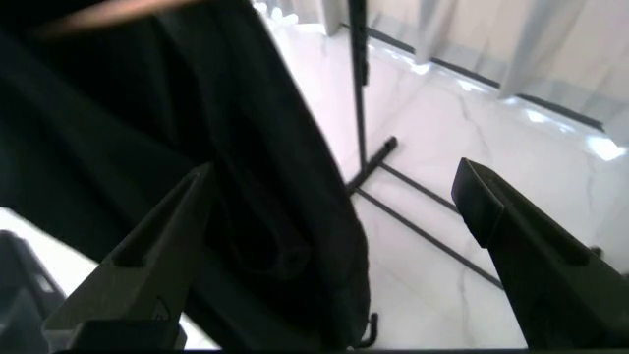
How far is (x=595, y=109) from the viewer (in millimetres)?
1140

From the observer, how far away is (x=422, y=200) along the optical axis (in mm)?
1142

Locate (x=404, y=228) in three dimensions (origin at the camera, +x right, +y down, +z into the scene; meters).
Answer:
(0.319, 0.176, 1.096)

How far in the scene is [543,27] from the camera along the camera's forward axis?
3.515 feet

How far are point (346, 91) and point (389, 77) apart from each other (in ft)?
0.714

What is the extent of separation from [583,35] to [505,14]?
0.258m

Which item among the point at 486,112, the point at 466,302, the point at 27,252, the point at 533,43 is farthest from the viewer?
the point at 486,112

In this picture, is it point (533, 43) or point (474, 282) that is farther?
point (533, 43)

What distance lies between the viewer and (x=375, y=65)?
154.1cm

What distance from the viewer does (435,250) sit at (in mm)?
1042

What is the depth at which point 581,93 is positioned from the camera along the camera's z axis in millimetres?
1147

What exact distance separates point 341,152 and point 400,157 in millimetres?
233

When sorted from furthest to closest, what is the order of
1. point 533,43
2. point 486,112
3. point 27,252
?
point 486,112
point 533,43
point 27,252

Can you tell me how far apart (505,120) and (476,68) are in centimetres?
26.9

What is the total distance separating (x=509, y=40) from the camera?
47.43 inches

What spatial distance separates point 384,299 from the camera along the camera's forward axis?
987 mm

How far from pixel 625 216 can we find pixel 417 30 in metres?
1.020

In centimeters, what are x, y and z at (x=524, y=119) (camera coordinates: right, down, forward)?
(84.6, -23.1, 125.1)

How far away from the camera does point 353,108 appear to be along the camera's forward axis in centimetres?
141.2

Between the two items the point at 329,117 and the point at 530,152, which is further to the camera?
the point at 329,117

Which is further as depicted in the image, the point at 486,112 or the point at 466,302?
the point at 486,112

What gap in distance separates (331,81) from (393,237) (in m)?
0.819

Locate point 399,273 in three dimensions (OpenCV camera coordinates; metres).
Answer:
(0.282, 0.309, 1.020)
